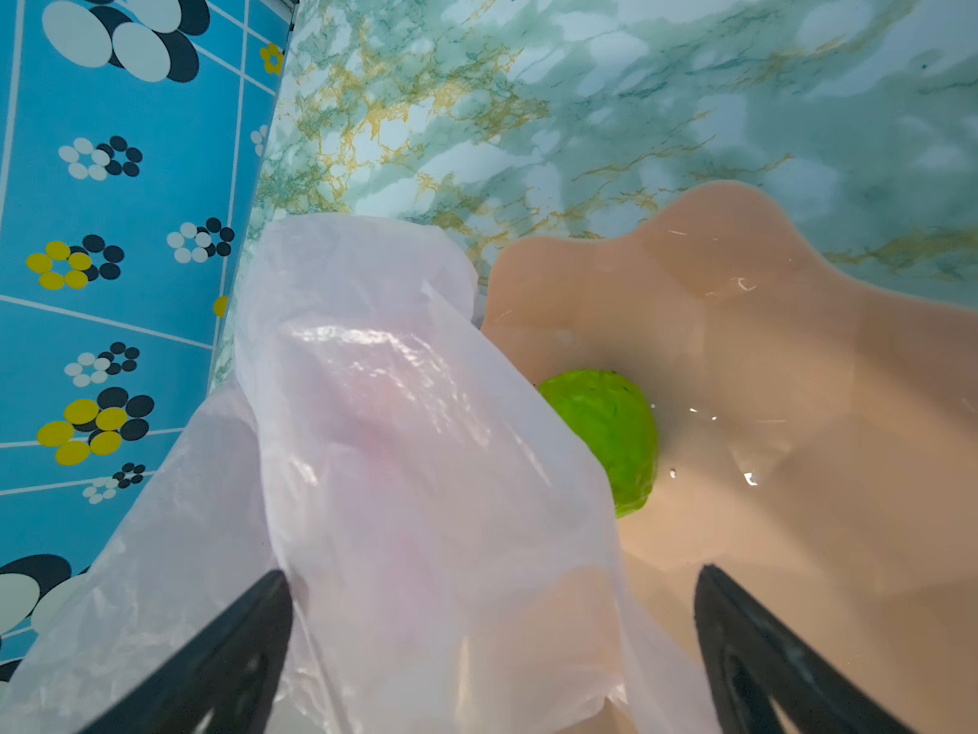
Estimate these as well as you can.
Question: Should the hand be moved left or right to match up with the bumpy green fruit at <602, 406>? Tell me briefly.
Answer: Right for the bumpy green fruit at <602, 406>.

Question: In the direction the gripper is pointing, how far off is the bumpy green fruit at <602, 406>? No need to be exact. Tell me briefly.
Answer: Looks like 94 mm.

